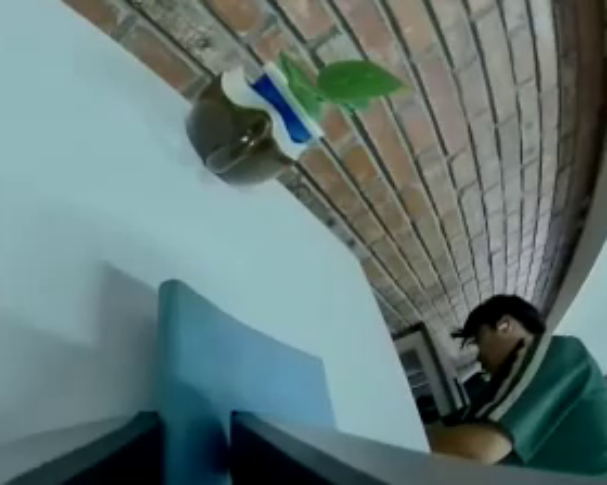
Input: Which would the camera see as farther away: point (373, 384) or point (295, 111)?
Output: Point (373, 384) lies farther out.
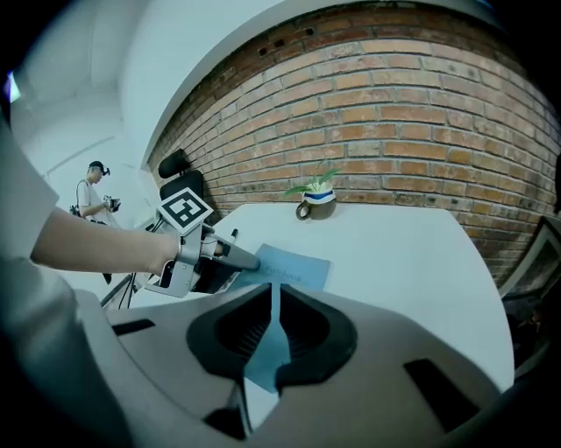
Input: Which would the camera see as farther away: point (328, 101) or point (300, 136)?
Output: Point (300, 136) lies farther out.
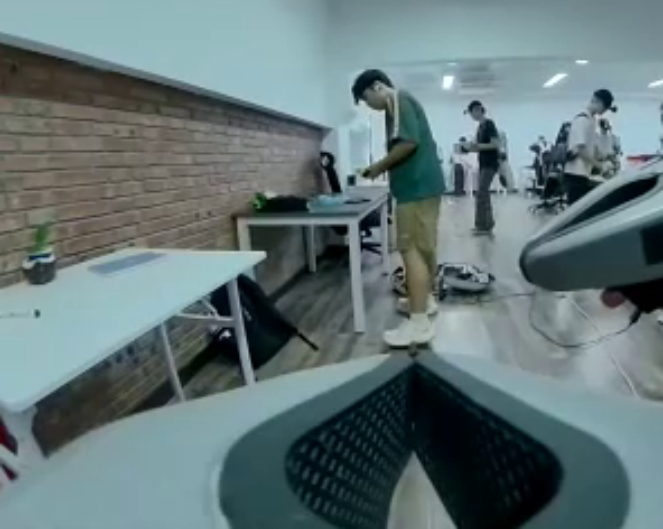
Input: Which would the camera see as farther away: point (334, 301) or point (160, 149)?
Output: Point (334, 301) lies farther out.
